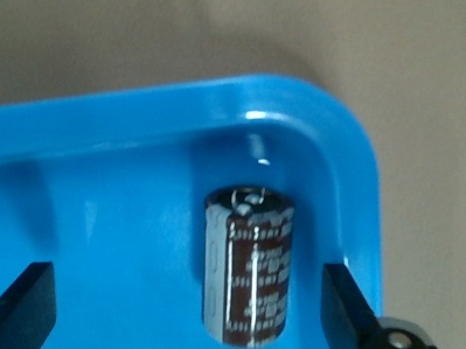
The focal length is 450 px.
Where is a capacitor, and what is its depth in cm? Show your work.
Position in the image: (248, 218)
Opposite edges: (246, 347), (250, 186)
Apparent size = √((250 − 246)² + (347 − 186)²) = 161 px
True size ≈ 5.3 cm
Depth = focal length × true size ÷ apparent size = 450 × 5.3 ÷ 161 = 14.8 cm
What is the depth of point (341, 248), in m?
0.141
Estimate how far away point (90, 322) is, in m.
0.174
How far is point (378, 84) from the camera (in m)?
0.161
